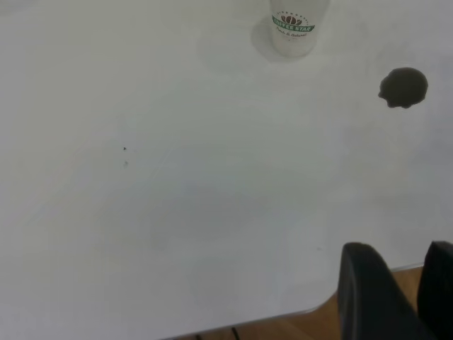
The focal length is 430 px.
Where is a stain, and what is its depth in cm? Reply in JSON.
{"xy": [405, 86], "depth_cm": 57.2}
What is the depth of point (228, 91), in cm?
57.8
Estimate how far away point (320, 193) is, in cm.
50.8
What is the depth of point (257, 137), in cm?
54.5
